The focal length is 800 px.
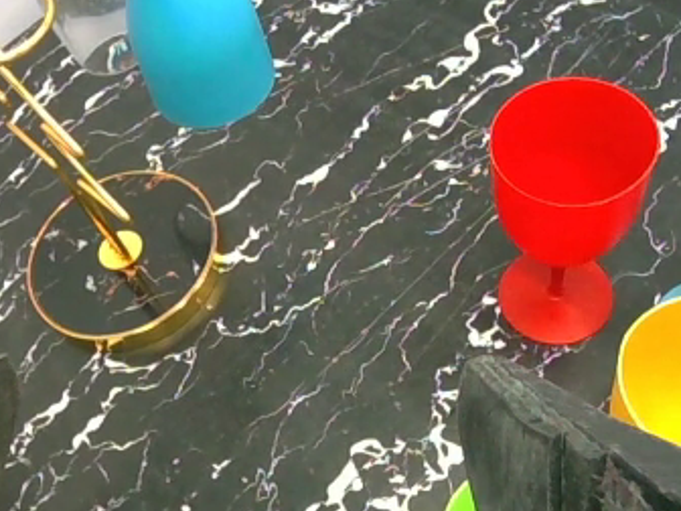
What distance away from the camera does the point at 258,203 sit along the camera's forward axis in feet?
2.081

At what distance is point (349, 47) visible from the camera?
28.08 inches

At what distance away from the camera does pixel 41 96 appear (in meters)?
0.744

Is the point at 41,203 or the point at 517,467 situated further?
the point at 41,203

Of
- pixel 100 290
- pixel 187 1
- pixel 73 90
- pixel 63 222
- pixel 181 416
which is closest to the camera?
pixel 187 1

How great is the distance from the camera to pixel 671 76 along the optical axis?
0.643m

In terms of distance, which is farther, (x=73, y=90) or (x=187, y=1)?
(x=73, y=90)

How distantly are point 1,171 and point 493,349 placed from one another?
0.460 metres

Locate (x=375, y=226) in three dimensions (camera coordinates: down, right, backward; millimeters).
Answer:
(-22, 26, -605)

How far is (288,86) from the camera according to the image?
70.0 cm

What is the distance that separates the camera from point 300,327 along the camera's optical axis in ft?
1.862

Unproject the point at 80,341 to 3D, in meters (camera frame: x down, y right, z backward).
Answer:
(0.065, -0.197, -0.587)

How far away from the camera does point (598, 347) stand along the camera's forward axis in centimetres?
52.8

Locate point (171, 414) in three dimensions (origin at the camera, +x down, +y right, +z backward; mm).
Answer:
(111, -118, -545)

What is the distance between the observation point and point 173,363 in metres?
0.566

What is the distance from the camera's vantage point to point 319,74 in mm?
702

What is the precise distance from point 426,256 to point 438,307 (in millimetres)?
42

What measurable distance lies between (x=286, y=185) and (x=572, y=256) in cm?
26.4

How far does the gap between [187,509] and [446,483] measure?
166 millimetres

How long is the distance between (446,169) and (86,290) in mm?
291

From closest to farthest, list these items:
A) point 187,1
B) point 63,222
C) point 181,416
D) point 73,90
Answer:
point 187,1, point 181,416, point 63,222, point 73,90

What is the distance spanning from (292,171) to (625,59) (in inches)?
11.00

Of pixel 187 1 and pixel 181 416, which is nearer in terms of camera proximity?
pixel 187 1
